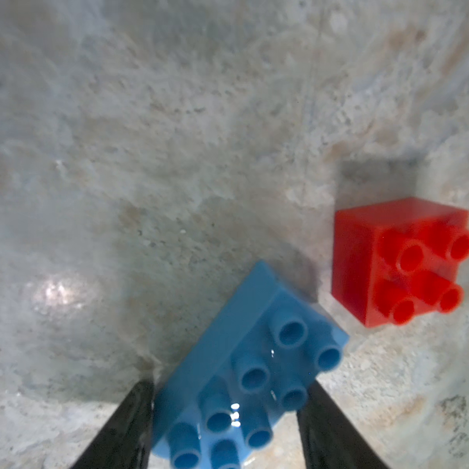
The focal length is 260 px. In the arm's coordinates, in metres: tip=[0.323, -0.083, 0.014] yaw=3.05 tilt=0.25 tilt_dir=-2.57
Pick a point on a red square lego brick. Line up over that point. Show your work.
Red square lego brick: pixel (403, 243)
Going straight down, the gripper lands at: (225, 388)
Offset right in the picture: about 0.045 m
Offset up in the picture: about 0.055 m
Picture right, in the arm's axes = (cos(yaw), sin(yaw)) = (cos(3.05), sin(3.05)) = (-0.996, 0.091)
Picture up, in the arm's axes = (-sin(yaw), cos(yaw)) = (-0.091, -0.996)
Move = offset right * picture right + offset up * picture up = 0.045 * (-0.996, 0.091) + 0.055 * (-0.091, -0.996) = (-0.050, -0.051) m
Target = tip + move = (0.323, -0.083) + (-0.050, -0.051) = (0.273, -0.134) m
Length of the move = sqrt((-0.050)^2 + (-0.051)^2) = 0.071 m
Lined up before the move (within 0.02 m)? 0.071 >= 0.02, so no
